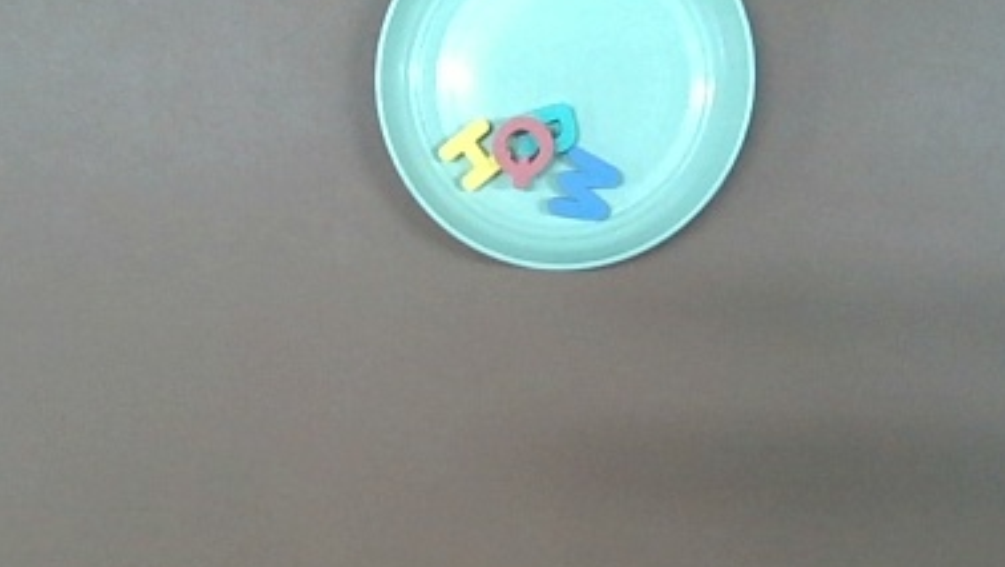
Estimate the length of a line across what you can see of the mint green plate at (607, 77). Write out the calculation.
Real size ≈ 19.9 cm
Opposite edges: (376, 77), (753, 77)
Size in the image = 753 − 376 = 377 px
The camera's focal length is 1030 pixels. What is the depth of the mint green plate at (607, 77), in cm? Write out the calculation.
Depth = focal length × real size ÷ size in the image = 1030 × 19.9 ÷ 377 = 54.4 cm
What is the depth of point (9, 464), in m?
0.609
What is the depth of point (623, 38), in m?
0.559
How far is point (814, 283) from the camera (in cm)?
58.0
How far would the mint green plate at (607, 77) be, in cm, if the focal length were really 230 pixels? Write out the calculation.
Depth = focal length × real size ÷ size in the image = 230 × 19.9 ÷ 377 = 12.1 cm
